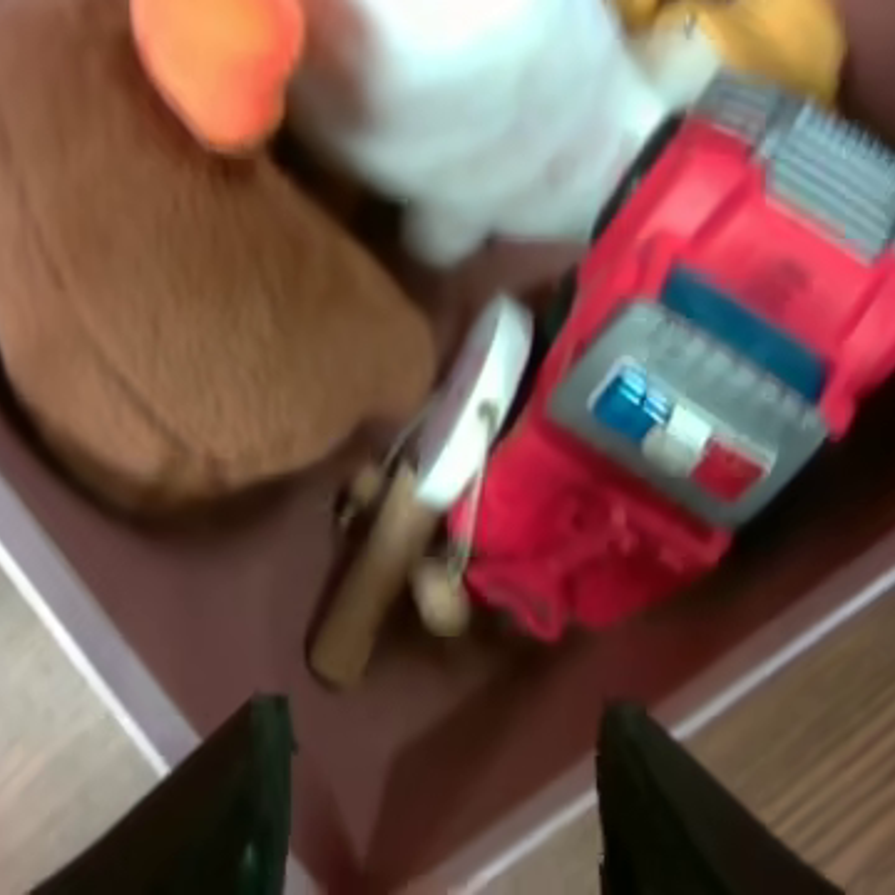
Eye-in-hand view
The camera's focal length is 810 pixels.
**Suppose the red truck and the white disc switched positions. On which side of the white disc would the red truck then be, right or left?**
left

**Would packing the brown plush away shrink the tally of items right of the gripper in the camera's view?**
no

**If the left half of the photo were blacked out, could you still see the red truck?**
yes

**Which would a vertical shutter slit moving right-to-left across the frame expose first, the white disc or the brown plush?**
the white disc

